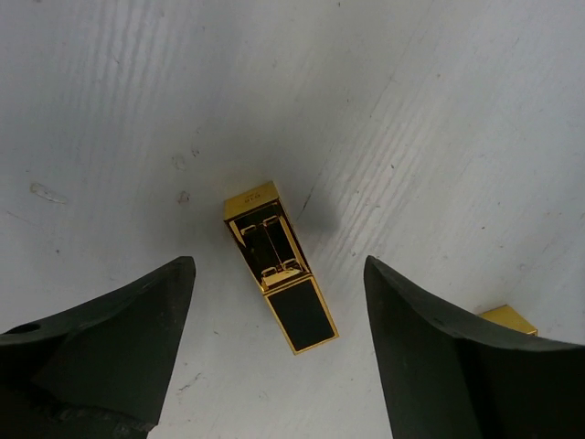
Query: In this picture, how far from the camera is the spot at x=315, y=326? I need it in inches. Round it. Answer in a sentence.
Result: The spot at x=315, y=326 lies at roughly 6 in from the camera.
Query: Need depth of the spot at x=83, y=252 from the camera. I need it in inches. Round it. Answer in a sentence.
Result: From where the picture was taken, the spot at x=83, y=252 is about 6 in away.
Query: Need depth of the spot at x=419, y=265 from the camera. I need it in inches. Round it. Answer in a sentence.
Result: The estimated depth of the spot at x=419, y=265 from the camera is 7 in.
